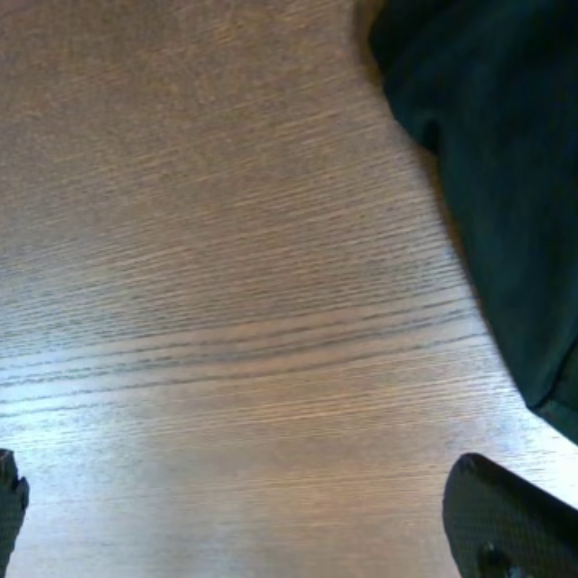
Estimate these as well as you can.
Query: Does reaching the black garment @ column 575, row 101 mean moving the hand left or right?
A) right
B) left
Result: A)
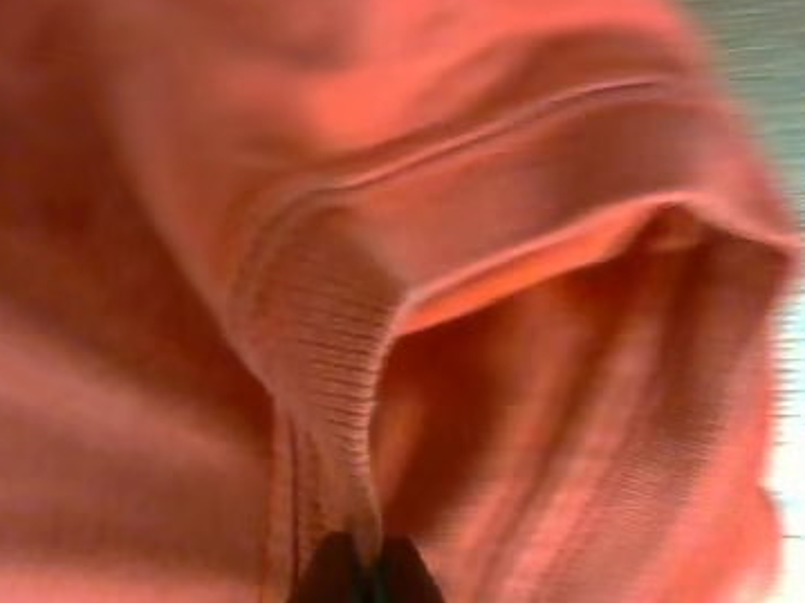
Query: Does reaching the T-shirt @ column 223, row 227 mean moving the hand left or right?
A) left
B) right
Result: A)
